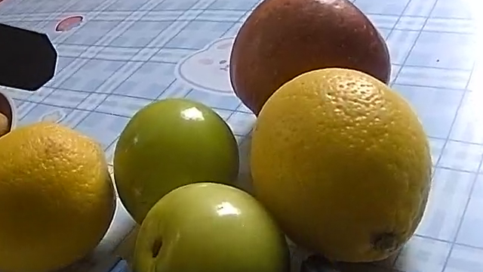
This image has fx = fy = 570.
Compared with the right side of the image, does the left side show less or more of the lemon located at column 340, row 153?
less
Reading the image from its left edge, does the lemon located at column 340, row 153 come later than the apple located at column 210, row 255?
yes
